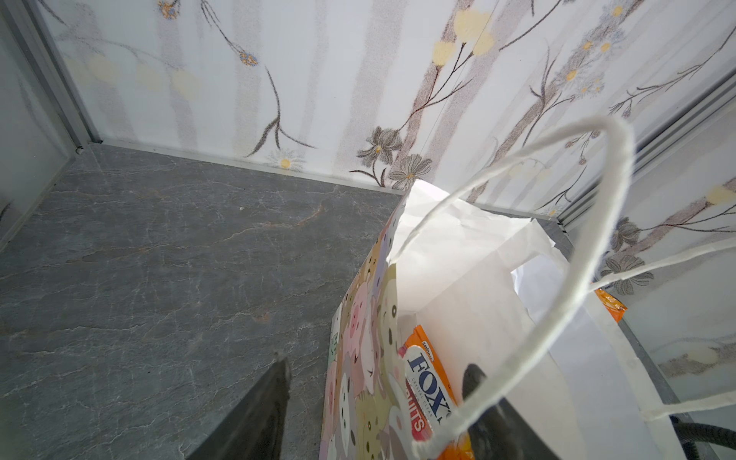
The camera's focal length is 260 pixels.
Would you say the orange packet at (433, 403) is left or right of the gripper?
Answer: right
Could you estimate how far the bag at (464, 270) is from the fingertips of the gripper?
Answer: 19.7 cm
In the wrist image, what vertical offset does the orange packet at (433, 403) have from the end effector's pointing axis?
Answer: 19.7 cm down
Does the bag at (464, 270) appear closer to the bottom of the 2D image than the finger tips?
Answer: no
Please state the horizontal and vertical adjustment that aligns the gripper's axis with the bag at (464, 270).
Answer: 9.4 cm right and 7.0 cm down
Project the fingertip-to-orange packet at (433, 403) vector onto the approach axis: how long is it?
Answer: 10.7 cm
